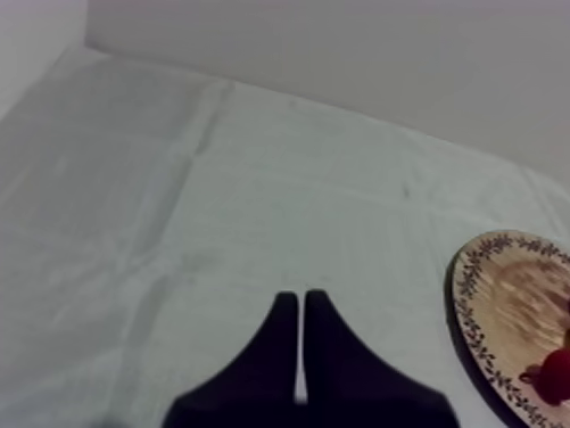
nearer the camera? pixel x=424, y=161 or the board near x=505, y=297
The closer one is the board near x=505, y=297.

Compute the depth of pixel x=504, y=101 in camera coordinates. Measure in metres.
Looks like 0.649 metres.

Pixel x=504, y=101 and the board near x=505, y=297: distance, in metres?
Best guess: 0.373 metres.

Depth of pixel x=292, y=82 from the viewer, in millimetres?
Depth: 658 millimetres.

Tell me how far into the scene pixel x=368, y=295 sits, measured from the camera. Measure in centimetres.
It's 39.7 centimetres away.

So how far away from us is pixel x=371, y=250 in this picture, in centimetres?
It's 44.4 centimetres away.

